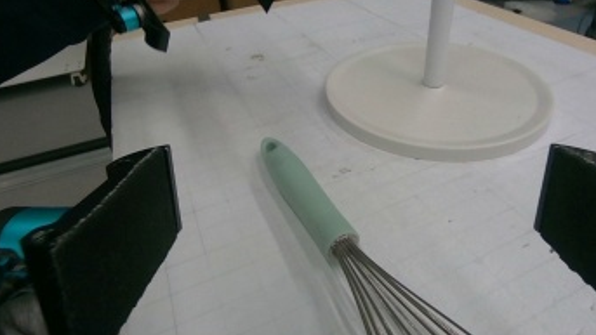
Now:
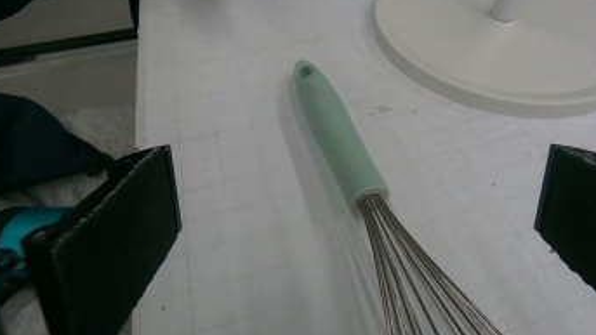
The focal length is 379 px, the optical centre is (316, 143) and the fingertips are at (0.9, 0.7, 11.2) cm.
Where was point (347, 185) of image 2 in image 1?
[320, 237]
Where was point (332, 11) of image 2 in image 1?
[289, 96]
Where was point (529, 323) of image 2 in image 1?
out of view
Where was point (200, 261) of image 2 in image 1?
[190, 329]
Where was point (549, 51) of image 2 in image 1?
[475, 106]
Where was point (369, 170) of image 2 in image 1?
[338, 220]
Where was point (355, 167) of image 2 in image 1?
[325, 219]
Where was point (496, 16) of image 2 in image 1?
[427, 84]
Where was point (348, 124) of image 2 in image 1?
[314, 184]
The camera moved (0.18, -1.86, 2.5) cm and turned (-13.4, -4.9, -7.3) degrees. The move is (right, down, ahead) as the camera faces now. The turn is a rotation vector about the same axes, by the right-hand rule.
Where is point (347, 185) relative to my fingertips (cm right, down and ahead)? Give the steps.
Match in image 1: (320, 237)
Lens distortion: small
Without the rotation = (320, 237) rotated by (13.4, 4.9, 7.3) degrees = (346, 149)
Shift in y = 149 - 185 = -36 px
Pixels from centre = 149 - 143 = 6 px
Depth = (focal length * move down - pixels from centre * move ahead) / shift = (379 * (-1.86) - 6 * 2.5) / (-36) = (-704.94 - 15) / (-36) = -719.94 / (-36) = 20.0 cm
Right of the camera = (x - centre x) * depth / focal length = (347 - 316) * 20.0 / 379 = 1.6 cm
Down from the camera = (y - centre y) * depth / focal length = (185 - 143) * 20.0 / 379 = 2.2 cm
From the fingertips = (right, down, depth) - fingertips = (1.6, 2.2, 20.0) - (0.9, 0.7, 11.2) = (0.7, 1.5, 8.8) cm
Between the fingers? no
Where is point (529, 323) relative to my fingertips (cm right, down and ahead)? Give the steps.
Match in image 1: out of view, so can't triangulate
Depth by eye ~ 16.5 cm
Right of the camera ~ 9.4 cm
Down from the camera ~ 8.0 cm
From the fingertips = (right, down, depth) - fingertips = (9.4, 8.0, 16.5) - (0.9, 0.7, 11.2) = (8.5, 7.3, 5.3) cm
Between the fingers? no
